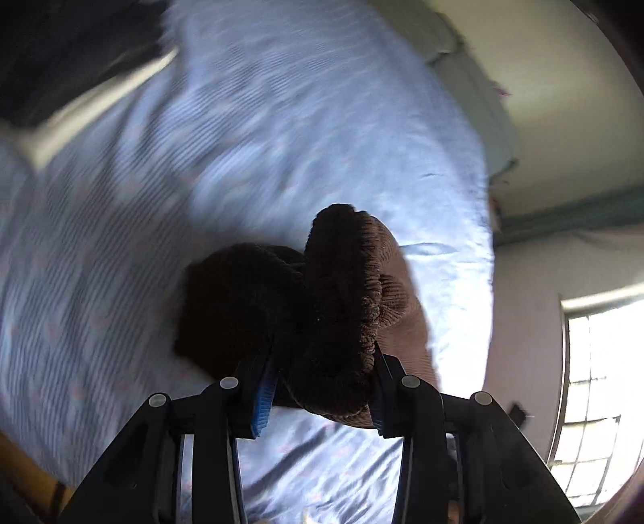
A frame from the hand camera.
Question: i need the depth for pixel x=264, y=132
Answer: 30.0 cm

Question: So how far away from us is pixel x=501, y=387 in this picture?
Answer: 119.9 cm

Question: Estimate how far from the lens pixel x=313, y=441 is.
Answer: 28.1 cm

Question: Depth-wise, how much farther is pixel x=450, y=377 than pixel x=310, y=429?
Answer: 25.7 cm

Question: What's the camera depth reading for pixel x=235, y=354?
Answer: 20.2 cm

Question: Range to pixel x=129, y=224?
Answer: 18.8 cm

